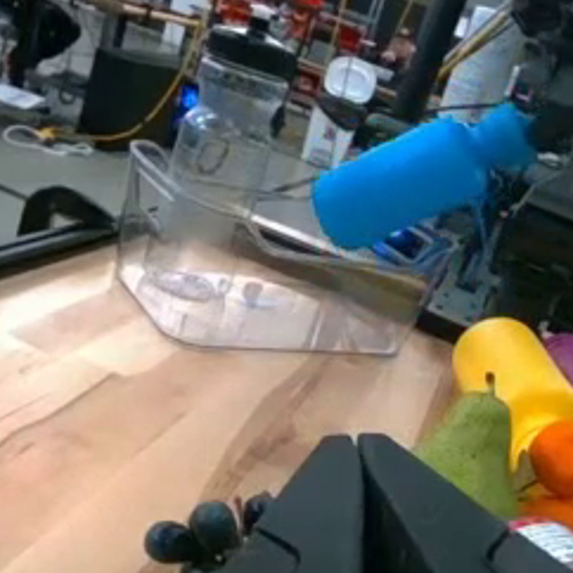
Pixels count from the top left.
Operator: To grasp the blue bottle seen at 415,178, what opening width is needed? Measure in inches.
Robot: 2.6 in or so.
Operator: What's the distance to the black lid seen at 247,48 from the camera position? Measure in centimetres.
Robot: Close to 56.1 cm.
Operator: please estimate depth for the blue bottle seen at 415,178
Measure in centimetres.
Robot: 59.0 cm from the camera.
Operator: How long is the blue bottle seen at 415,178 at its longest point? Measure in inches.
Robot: I'd guess 6.8 in.
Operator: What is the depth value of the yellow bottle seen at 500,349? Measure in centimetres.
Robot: Around 55.4 cm.
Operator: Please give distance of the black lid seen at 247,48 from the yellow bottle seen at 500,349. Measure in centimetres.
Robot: Estimated: 28.7 cm.
